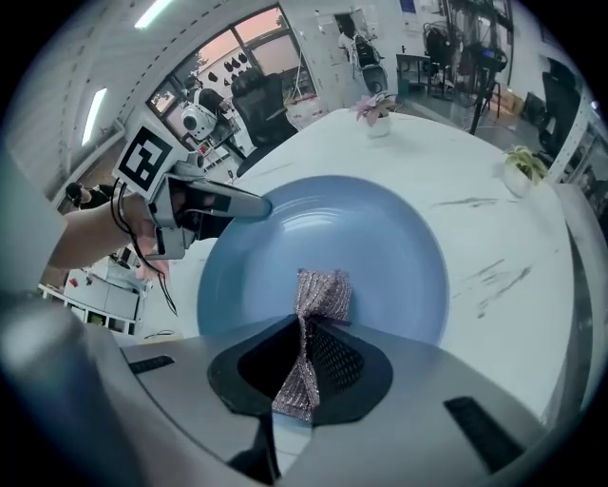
| pixel (295, 122) distance from lens (inches) | 88.9 |
| pixel (378, 166) distance from lens (inches) | 7.8 |
| pixel (348, 251) distance from lens (inches) | 6.0 |
| pixel (241, 324) distance from lens (inches) | 5.9 |
| pixel (265, 162) distance from lens (inches) | 12.7 |
